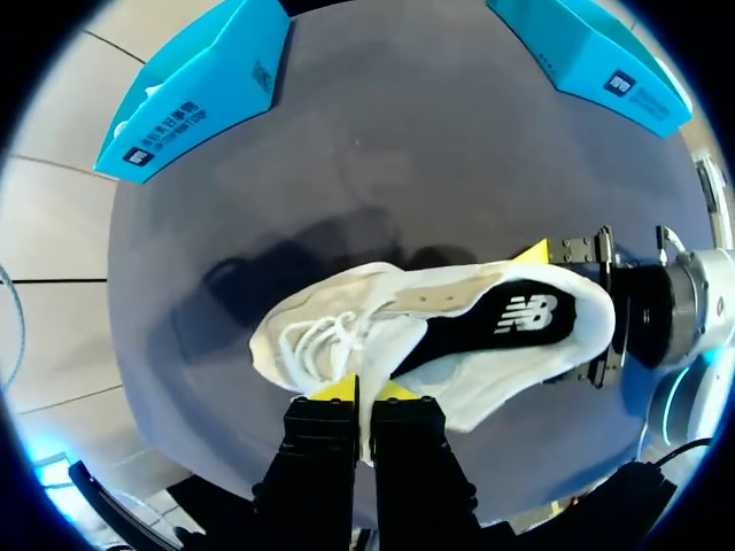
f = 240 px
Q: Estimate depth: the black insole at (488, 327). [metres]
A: 0.178 m
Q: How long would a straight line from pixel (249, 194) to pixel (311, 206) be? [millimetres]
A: 89 mm
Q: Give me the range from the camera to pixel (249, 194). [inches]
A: 10.1 in
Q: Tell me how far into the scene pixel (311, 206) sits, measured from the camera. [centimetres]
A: 24.0 cm
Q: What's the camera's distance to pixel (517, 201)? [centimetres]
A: 20.0 cm
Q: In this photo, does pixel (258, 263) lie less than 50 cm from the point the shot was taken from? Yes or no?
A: yes
